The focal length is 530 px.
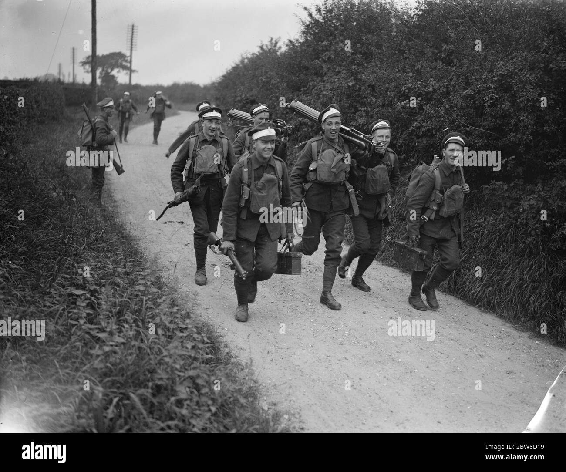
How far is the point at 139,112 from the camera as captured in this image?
107 feet

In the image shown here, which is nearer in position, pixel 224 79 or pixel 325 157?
pixel 325 157

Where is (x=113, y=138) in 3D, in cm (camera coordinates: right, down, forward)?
(-309, -177, 955)

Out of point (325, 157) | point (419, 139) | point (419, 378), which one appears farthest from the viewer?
point (419, 139)

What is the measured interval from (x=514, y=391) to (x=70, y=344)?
13.5 feet

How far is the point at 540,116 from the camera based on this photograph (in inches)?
281

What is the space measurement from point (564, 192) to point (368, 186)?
8.13 feet

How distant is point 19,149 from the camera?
1042 centimetres

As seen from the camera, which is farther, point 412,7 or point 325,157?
point 412,7

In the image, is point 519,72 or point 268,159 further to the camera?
point 519,72

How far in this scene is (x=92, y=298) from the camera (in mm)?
5203

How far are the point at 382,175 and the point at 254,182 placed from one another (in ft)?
5.89

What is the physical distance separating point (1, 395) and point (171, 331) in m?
1.56

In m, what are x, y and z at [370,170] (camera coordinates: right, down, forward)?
(1.10, -0.82, 6.61)

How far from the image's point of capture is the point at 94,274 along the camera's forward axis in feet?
19.3

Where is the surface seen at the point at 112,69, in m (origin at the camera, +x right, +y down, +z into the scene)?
(-10.50, -10.29, 32.44)

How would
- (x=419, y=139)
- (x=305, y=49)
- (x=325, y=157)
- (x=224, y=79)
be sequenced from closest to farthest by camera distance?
(x=325, y=157) < (x=419, y=139) < (x=305, y=49) < (x=224, y=79)

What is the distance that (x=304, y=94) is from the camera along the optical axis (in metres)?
12.6

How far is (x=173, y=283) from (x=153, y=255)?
118cm

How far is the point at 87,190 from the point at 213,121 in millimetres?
4049

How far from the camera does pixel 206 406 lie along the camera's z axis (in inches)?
157

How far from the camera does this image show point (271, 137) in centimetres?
553

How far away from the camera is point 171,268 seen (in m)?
7.41
